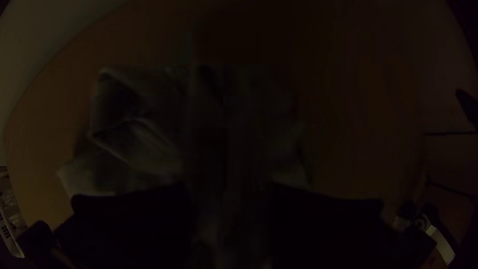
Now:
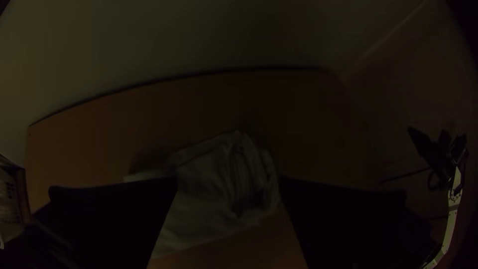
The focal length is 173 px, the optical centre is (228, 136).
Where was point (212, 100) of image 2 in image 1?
[178, 20]
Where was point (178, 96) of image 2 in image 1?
[127, 29]
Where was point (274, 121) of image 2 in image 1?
[291, 40]
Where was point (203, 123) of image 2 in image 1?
[163, 58]
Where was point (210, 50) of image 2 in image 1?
out of view
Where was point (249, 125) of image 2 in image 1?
[246, 48]
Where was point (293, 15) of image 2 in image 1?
out of view
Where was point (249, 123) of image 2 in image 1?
[247, 45]
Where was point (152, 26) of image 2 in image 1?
out of view
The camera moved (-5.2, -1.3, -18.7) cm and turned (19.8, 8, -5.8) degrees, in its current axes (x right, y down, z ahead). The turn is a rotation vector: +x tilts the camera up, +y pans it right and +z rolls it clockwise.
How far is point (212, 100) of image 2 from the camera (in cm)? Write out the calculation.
Same point in image 1: (178, 20)
Lens distortion: too large to triangulate
Depth by eye ≈ 43.2 cm
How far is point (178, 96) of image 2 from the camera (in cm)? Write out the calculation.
Same point in image 1: (127, 29)
Lens distortion: too large to triangulate
Depth by eye ≈ 41.0 cm
